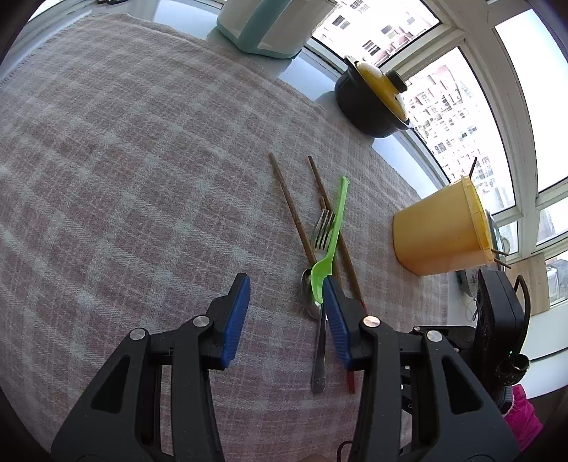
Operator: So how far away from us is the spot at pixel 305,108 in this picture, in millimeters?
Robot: 283
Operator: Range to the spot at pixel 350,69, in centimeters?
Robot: 29.3
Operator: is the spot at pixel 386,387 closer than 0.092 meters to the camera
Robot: yes
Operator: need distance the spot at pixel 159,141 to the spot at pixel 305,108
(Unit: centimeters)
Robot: 21.1
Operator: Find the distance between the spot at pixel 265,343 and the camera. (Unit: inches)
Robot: 6.1
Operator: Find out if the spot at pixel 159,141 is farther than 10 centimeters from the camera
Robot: yes
